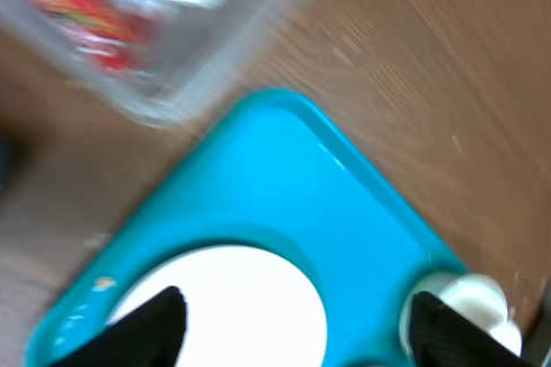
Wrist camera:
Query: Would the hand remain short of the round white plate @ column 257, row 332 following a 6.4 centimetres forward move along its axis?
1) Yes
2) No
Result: 1
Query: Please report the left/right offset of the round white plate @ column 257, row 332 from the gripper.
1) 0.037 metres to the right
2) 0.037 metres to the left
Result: 2
